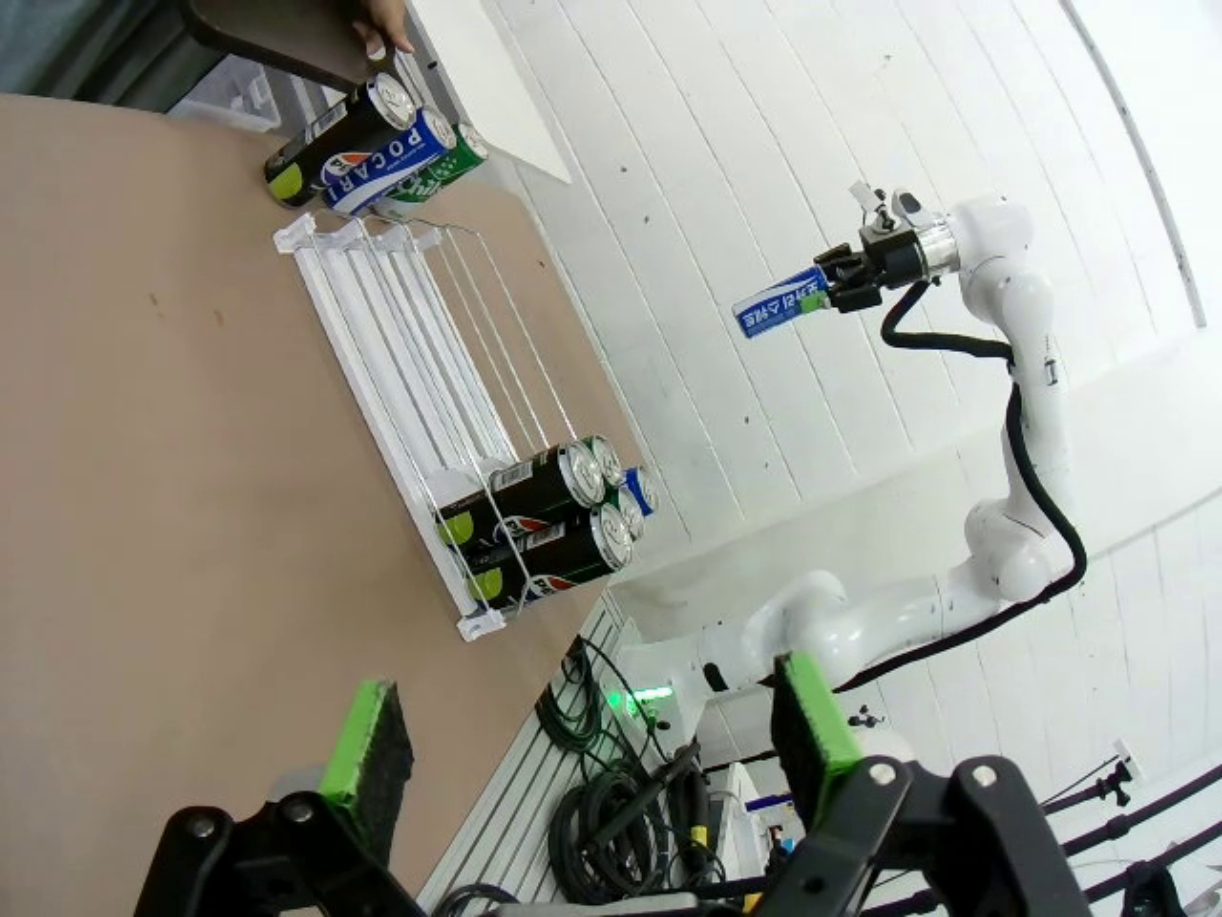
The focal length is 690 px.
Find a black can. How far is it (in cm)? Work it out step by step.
Location: (583, 549)
Edge pixels: (470, 594), (626, 531)
Size in the image = √((626 − 470)² + (594 − 531)²) = 168 px
Actual size ≈ 14.0 cm
Distance from the camera = focal length × actual size / size in the image = 690 × 14.0 / 168 = 57.5 cm
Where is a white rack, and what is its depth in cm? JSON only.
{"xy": [384, 310], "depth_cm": 61.2}
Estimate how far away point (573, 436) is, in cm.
93.8
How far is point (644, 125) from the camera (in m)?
1.875
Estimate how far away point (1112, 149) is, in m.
1.556
